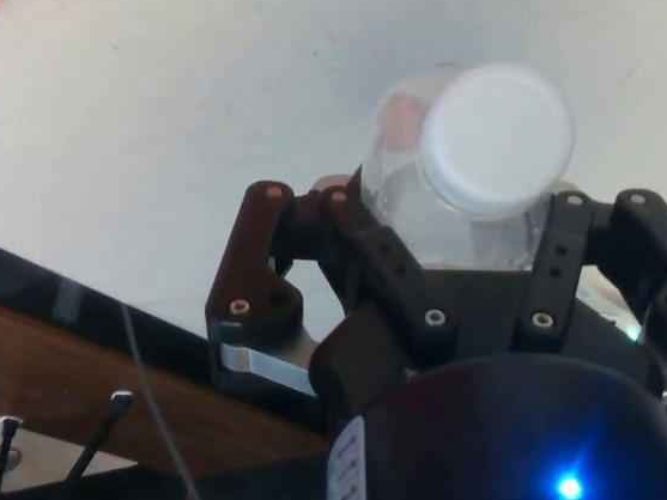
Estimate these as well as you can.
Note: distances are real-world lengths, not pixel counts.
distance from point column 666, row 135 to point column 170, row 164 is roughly 36.0 cm
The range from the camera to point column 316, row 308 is 75.2 cm.
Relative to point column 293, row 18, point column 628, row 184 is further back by 12.0 cm.
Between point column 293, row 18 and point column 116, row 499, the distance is 139.4 cm.
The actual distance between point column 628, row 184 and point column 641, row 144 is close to 4.8 cm.
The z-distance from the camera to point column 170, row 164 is 56.0 cm.
